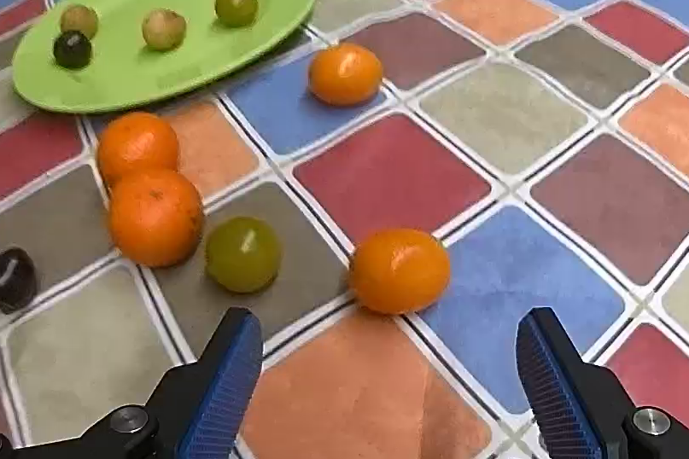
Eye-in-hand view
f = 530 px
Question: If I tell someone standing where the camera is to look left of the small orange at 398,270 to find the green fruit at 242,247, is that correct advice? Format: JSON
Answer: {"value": "yes"}

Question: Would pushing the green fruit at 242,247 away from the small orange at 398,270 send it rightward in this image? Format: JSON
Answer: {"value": "no"}

